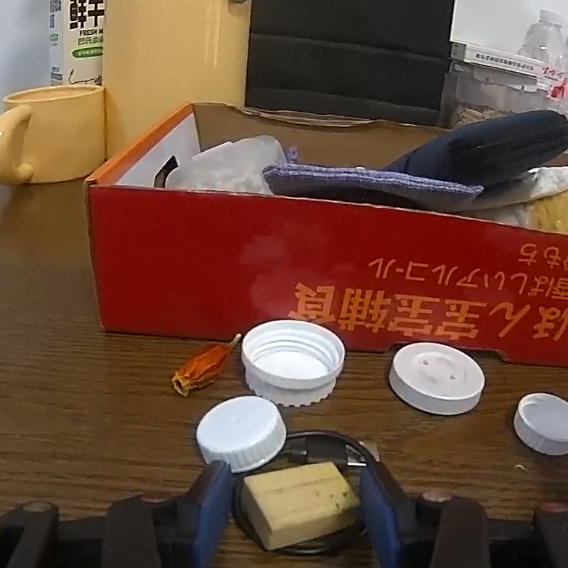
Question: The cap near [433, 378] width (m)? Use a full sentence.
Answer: Measured across, the cap near [433, 378] comes to 0.040 metres.

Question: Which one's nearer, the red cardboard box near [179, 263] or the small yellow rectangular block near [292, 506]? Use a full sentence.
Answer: Comparing the red cardboard box near [179, 263] with the small yellow rectangular block near [292, 506], the nearer to the camera is the small yellow rectangular block.

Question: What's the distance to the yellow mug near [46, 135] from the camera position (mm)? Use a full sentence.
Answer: The yellow mug near [46, 135] has a depth from the camera of 401 millimetres.

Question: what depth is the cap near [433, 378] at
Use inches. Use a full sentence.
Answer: The cap near [433, 378] appears at a camera distance of 8.7 inches.

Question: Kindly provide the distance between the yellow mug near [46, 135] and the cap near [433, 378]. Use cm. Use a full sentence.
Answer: Between the yellow mug near [46, 135] and the cap near [433, 378], the distance is 37.6 centimetres.

